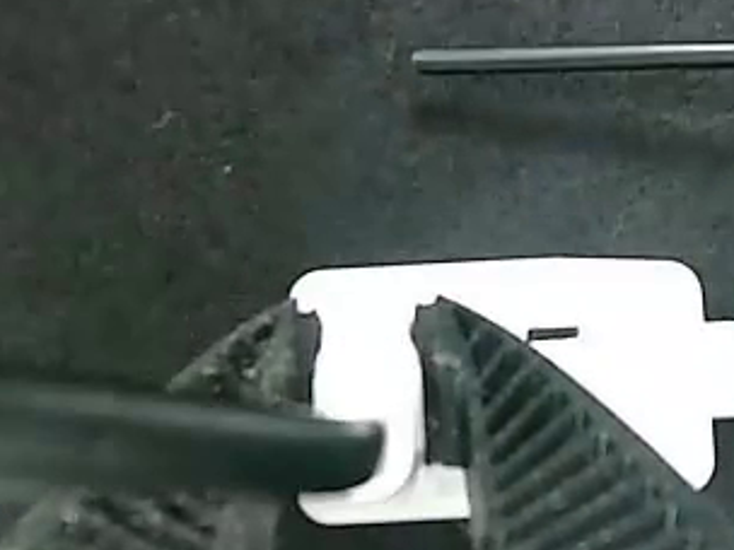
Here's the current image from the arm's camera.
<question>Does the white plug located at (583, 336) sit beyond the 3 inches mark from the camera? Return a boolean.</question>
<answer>true</answer>
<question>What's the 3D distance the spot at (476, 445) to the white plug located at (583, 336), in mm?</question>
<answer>26 millimetres</answer>
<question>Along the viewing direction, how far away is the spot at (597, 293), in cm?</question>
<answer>13.0 centimetres</answer>
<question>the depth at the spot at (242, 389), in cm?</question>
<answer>11.7 centimetres</answer>
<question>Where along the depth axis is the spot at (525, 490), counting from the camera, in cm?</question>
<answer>10.1 centimetres</answer>
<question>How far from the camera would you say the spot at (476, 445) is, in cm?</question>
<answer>10.8 centimetres</answer>
